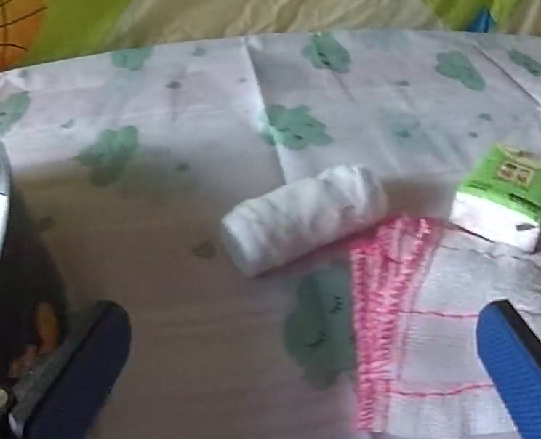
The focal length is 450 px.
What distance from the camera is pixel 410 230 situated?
21.9 cm

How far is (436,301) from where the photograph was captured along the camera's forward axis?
0.567 ft

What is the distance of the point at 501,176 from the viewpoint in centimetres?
21.8

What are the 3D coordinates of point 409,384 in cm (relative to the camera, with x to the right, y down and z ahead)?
(5.1, 6.4, 15.4)

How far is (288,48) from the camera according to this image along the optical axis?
38.3cm

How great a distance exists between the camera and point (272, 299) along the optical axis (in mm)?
203

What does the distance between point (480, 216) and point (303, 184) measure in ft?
0.310

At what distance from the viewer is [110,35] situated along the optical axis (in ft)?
1.234

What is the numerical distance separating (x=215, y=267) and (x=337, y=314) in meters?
0.063

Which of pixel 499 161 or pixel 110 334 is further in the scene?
pixel 499 161

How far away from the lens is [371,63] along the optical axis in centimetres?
37.0

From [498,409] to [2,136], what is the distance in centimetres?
36.4

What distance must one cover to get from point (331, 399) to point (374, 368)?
0.023 meters

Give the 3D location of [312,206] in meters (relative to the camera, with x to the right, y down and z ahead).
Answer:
(0.019, -0.006, 0.206)

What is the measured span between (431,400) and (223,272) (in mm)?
113

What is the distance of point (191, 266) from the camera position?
8.56 inches

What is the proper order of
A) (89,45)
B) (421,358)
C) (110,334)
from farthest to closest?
1. (89,45)
2. (421,358)
3. (110,334)

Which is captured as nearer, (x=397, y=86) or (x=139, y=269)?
(x=139, y=269)

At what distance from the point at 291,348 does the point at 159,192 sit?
122 mm

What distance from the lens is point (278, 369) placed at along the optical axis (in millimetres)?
179

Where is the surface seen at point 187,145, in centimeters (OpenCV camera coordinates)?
(-5.5, -4.8, 28.5)

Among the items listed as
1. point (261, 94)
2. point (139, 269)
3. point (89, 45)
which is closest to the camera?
point (139, 269)

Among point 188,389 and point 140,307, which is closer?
point 188,389
